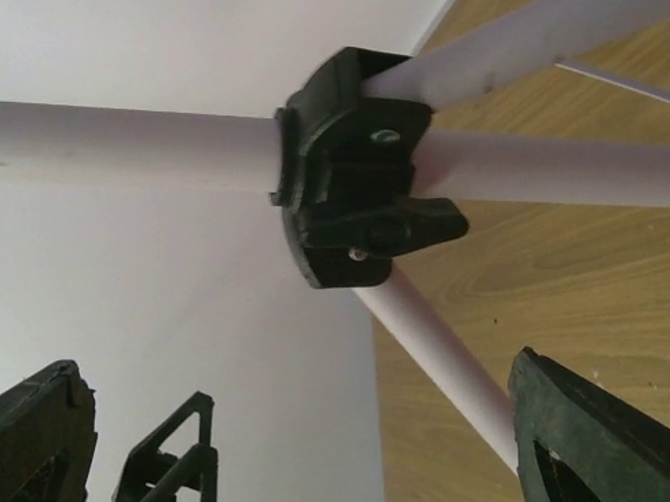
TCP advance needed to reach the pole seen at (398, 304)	4.0 cm
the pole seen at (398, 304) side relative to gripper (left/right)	right
